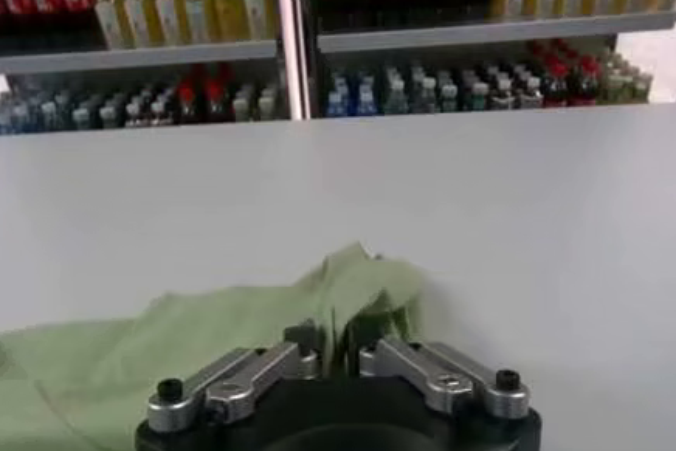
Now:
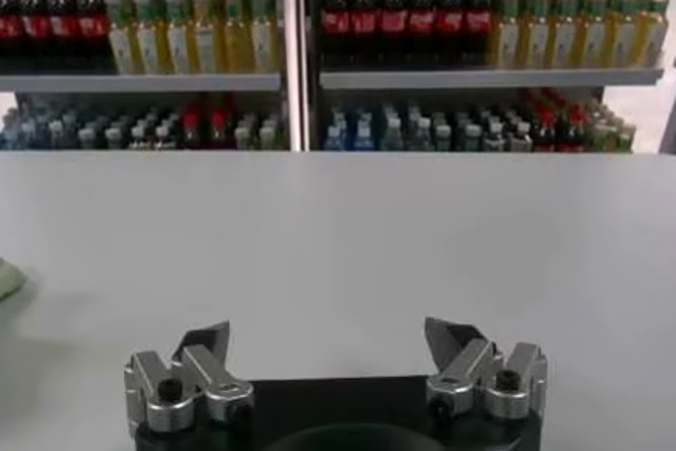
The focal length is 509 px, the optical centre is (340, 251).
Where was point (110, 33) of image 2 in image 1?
[96, 5]
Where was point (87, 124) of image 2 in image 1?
[81, 104]
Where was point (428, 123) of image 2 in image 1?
[433, 83]
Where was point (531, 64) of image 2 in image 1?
[539, 13]
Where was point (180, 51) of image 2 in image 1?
[170, 21]
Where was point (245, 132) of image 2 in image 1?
[244, 103]
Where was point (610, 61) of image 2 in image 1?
[624, 5]
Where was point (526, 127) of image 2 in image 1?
[536, 82]
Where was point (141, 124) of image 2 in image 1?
[136, 101]
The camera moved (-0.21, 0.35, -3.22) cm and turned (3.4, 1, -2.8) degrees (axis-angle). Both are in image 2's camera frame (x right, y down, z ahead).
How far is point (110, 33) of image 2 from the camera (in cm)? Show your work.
In image 1: (96, 5)
Lens distortion: small
Without the rotation = (96, 5) rotated by (-3.4, -1, 2.8) degrees = (103, 28)
Shift in x = 103 - 110 = -7 px, too small to triangulate
Estimated depth ≈ 124.4 cm
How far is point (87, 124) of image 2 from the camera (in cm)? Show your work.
In image 1: (81, 104)
Lens distortion: small
Without the rotation = (81, 104) rotated by (-3.4, -1, 2.8) degrees = (81, 123)
Shift in x = 81 - 87 = -6 px, too small to triangulate
Estimated depth ≈ 139.2 cm
